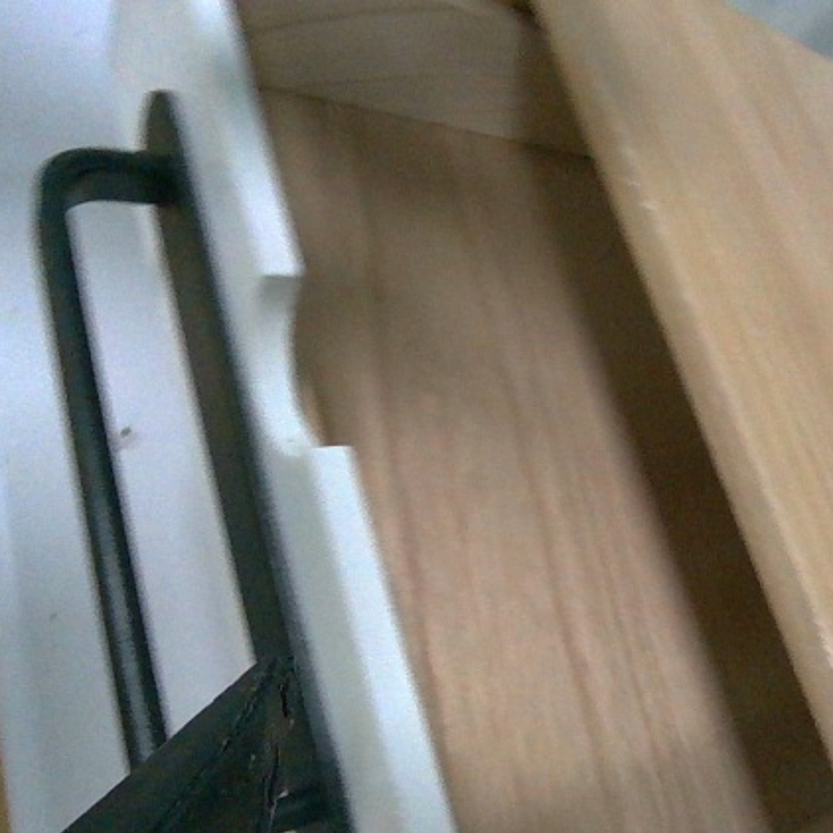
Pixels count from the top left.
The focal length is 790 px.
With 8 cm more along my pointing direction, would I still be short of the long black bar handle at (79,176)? Yes
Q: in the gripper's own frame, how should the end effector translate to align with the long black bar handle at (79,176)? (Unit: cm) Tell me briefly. Roughly 11.1 cm left and 4.0 cm up.
